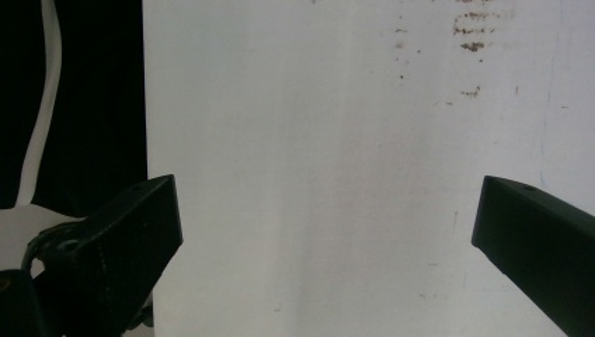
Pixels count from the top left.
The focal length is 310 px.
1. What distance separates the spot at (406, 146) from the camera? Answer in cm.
About 22.8 centimeters from the camera.
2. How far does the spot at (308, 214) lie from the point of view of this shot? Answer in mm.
233 millimeters.
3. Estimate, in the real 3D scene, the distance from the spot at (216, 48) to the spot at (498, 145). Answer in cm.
Approximately 22.1 centimeters.
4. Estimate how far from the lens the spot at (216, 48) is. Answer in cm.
It's about 21.6 centimeters away.
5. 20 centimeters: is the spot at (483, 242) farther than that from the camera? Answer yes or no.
No.
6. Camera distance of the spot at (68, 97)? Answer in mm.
Roughly 320 millimeters.
